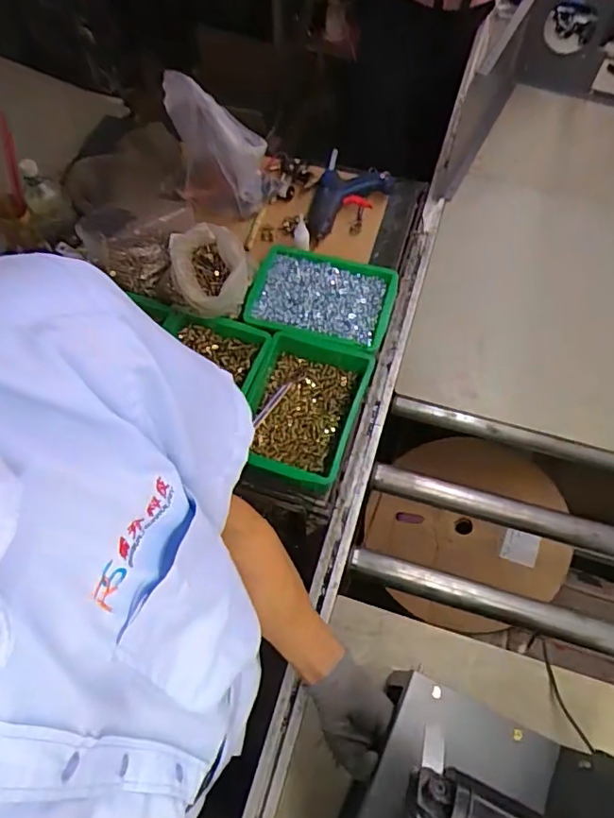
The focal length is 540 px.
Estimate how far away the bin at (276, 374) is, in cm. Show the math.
Endpoints: (323, 344), (275, 476)
Physical size ≈ 23.0 cm
Size in the image = sqrt((323 - 275)^2 + (476 - 344)^2) = 140 px
Depth = focal length * physical size / size in the image = 540 * 23.0 / 140 = 88.7 cm
